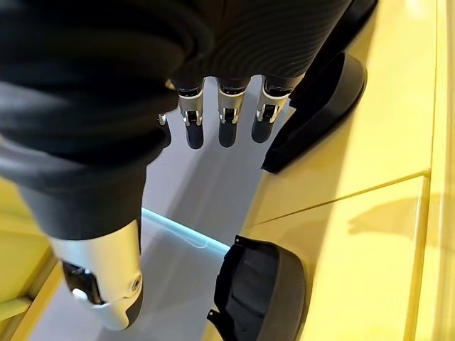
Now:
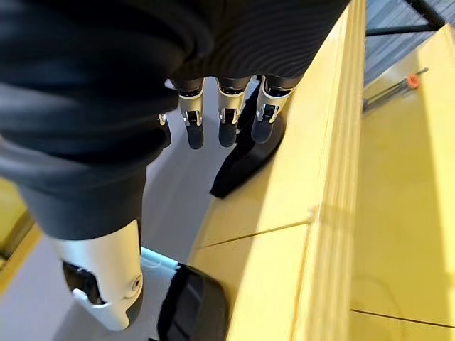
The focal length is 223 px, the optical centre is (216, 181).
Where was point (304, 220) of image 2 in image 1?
[417, 172]
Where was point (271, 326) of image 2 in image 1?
[382, 295]
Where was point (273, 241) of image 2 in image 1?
[367, 202]
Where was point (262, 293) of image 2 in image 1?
[359, 260]
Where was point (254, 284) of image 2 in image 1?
[342, 252]
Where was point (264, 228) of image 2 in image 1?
[349, 191]
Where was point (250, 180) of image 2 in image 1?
[316, 148]
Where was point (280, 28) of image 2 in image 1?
on the gripper
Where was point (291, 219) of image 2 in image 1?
[395, 174]
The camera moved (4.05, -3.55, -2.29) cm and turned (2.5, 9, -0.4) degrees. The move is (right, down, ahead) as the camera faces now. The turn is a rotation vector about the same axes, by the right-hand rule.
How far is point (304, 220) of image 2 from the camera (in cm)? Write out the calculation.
Match in image 1: (417, 172)
Lens distortion: small
Corrected for the turn = (417, 172) rotated by (-2.5, -9, 0.4) degrees = (361, 183)
Disparity in x = 361 − 304 = 57 px
Pixels from centre = 361 − 216 = 145 px
Depth = (focal length × move right − pixels from centre × move ahead) ÷ disparity = (223 × 4.05 − 145 × (-2.29)) ÷ 57 = (903.15 − (-332.05)) ÷ 57 = 1235.2 ÷ 57 = 21.7 cm
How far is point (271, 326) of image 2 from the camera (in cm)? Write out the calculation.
Match in image 1: (382, 295)
Lens distortion: small
Corrected for the turn = (382, 295) rotated by (-2.5, -9, 0.4) degrees = (335, 297)
Disparity in x = 335 − 271 = 64 px
Pixels from centre = 335 − 216 = 119 px
Depth = (focal length × move right − pixels from centre × move ahead) ÷ disparity = (223 × 4.05 − 119 × (-2.29)) ÷ 64 = (903.15 − (-272.51)) ÷ 64 = 1175.66 ÷ 64 = 18.4 cm
